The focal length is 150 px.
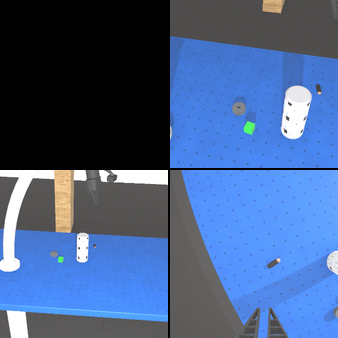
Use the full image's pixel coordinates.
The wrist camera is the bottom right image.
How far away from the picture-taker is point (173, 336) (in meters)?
1.393

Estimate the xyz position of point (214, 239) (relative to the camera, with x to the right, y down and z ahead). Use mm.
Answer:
(-100, -37, 367)

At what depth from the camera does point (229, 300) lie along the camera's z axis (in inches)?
47.75

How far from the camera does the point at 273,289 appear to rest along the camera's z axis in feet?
1.180

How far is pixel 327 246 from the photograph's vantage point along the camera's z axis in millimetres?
328

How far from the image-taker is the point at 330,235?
32.3 centimetres

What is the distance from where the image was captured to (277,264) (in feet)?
1.152

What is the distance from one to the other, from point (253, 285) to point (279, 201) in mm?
214

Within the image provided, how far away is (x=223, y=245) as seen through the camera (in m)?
0.365

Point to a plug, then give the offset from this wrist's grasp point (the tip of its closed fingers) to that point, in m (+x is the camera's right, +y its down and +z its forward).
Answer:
[273,263], offset (0.037, -0.031, 0.213)

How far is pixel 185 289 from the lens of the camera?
126.9cm

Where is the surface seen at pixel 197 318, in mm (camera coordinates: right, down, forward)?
(-560, 618, 1290)

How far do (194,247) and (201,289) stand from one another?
370 mm
